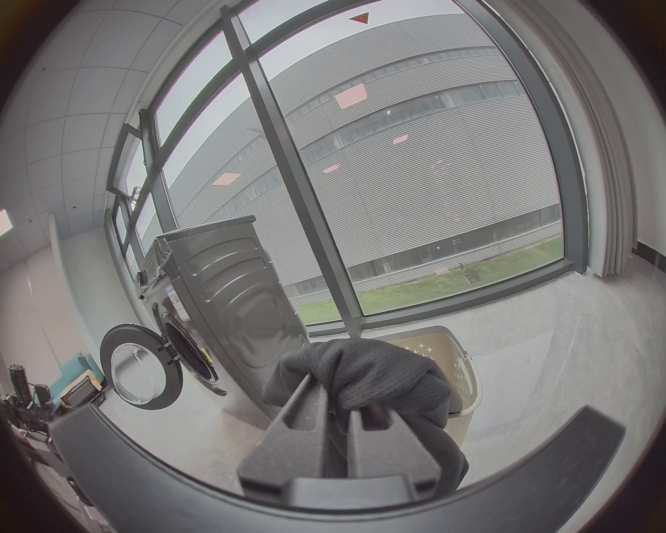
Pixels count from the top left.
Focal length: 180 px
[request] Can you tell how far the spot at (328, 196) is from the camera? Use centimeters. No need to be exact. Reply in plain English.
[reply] The z-distance from the camera to the spot at (328, 196) is 97cm.
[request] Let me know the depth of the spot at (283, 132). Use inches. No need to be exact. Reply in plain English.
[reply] The spot at (283, 132) appears at a camera distance of 33in.
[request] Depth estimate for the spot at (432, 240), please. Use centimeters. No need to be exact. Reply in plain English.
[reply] In camera coordinates, the spot at (432, 240) has a depth of 89cm.
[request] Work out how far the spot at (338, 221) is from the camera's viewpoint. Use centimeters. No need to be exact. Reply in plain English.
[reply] Looking through the camera, the spot at (338, 221) is about 101cm away.
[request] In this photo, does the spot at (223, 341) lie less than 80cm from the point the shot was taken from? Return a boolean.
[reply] True
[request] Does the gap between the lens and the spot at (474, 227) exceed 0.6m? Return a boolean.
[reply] True
